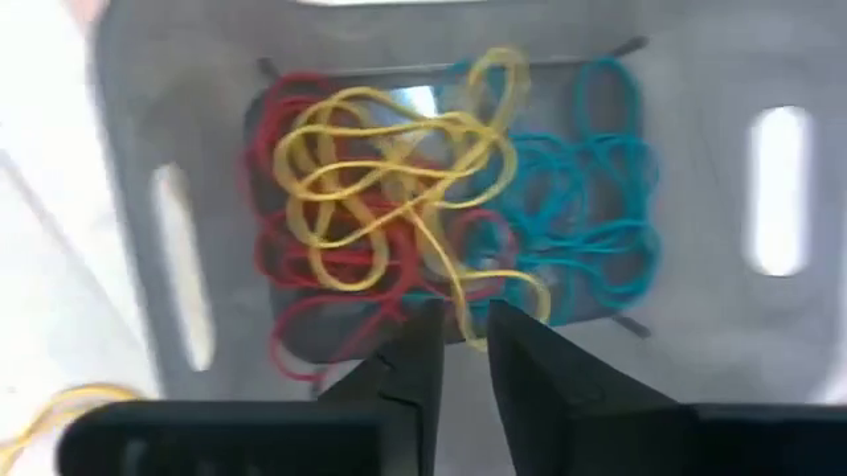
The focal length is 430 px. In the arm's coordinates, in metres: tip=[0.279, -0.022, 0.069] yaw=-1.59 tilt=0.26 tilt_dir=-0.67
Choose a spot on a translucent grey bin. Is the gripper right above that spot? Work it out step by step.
Translucent grey bin: at (739, 57)
Spot straight below the gripper: (421, 257)
Error right in the image ≈ 0.161 m
Error up in the image ≈ 0.093 m
Image right, in the arm's axes = (cos(yaw), sin(yaw)) = (cos(-1.59), sin(-1.59)) = (-0.019, -1.000)
Image up, in the arm's axes = (-sin(yaw), cos(yaw)) = (1.000, -0.019)
Move = error right · image right + error up · image up = 0.161 · (-0.019, -1.000) + 0.093 · (1.000, -0.019) = (0.090, -0.163) m
Target = tip + move = (0.279, -0.022) + (0.090, -0.163) = (0.369, -0.185) m
Distance to move = √(0.090² + (-0.163)²) = 0.186 m
Lined up (within 0.02 m)? 0.186 ≥ 0.02, so no
